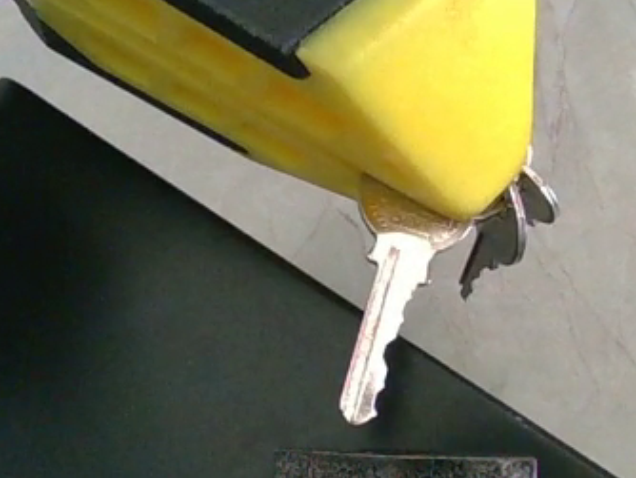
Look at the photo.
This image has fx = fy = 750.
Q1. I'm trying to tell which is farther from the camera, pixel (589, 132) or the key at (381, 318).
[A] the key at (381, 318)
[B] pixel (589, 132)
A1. [B] pixel (589, 132)

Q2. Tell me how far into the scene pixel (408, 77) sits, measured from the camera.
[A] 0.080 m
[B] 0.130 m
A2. [A] 0.080 m

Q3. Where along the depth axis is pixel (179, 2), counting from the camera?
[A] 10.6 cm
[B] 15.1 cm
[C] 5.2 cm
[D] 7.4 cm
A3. [D] 7.4 cm

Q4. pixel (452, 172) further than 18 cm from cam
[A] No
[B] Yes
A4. [A] No

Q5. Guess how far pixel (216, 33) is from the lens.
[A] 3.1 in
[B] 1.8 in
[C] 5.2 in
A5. [A] 3.1 in

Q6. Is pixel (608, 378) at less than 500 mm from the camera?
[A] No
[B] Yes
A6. [B] Yes

